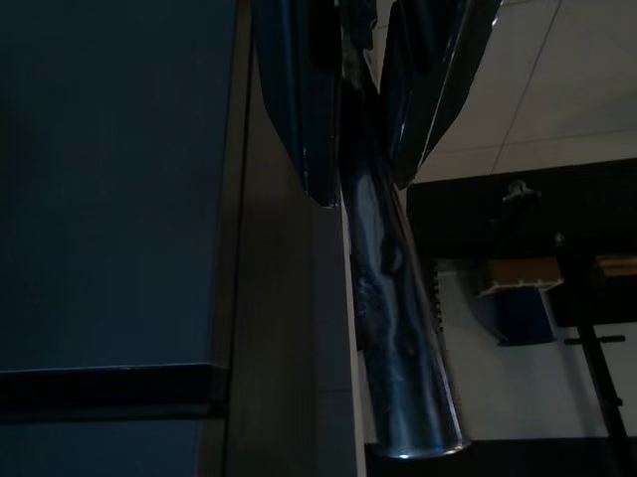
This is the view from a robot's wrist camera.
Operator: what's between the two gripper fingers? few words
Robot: a shiny, dark metallic cylinder
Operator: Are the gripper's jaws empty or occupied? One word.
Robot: Occupied
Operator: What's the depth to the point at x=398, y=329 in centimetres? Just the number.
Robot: 7
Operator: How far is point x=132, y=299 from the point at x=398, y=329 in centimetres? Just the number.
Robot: 30
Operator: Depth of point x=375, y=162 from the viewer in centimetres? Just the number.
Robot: 8
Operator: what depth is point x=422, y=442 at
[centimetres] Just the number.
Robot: 7
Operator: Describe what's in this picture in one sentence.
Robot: A dim wrist-camera view of dark gripper fingers around a shiny metallic cylinder with a flared end, with a dark flat-panelled surface on the left and a tiled floor and some dark furniture or equipment on the right.
